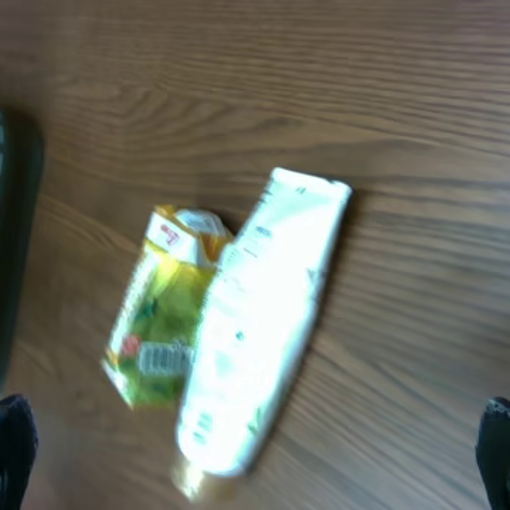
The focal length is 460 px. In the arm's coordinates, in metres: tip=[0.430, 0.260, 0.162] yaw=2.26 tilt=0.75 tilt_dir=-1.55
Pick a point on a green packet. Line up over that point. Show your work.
Green packet: pixel (146, 361)
Spot straight below the gripper: (455, 325)
Error right in the picture ≈ -0.181 m
Error up in the picture ≈ -0.035 m
Picture right, in the arm's axes = (cos(yaw), sin(yaw)) = (cos(2.26), sin(2.26)) = (-0.636, 0.772)
Picture up, in the arm's axes = (-sin(yaw), cos(yaw)) = (-0.772, -0.636)
Move = error right · picture right + error up · picture up = -0.181 · (-0.636, 0.772) + (-0.035) · (-0.772, -0.636) = (0.142, -0.117) m
Goal = tip + move = (0.430, 0.260) + (0.142, -0.117) = (0.572, 0.143) m
Length of the move = √(0.142² + (-0.117)²) = 0.184 m
Lined up already (within 0.02 m)? 0.184 ≥ 0.02, so no
